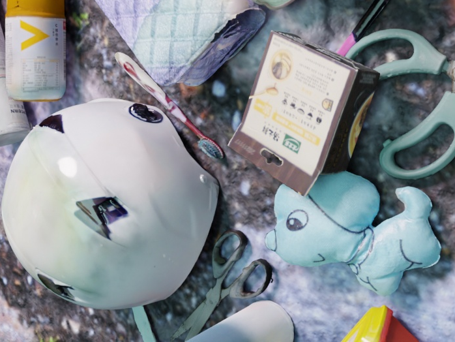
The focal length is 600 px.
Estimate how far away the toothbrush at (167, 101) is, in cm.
68.1
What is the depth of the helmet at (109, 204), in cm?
65.4
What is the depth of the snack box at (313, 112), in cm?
57.4
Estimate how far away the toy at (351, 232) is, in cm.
57.5
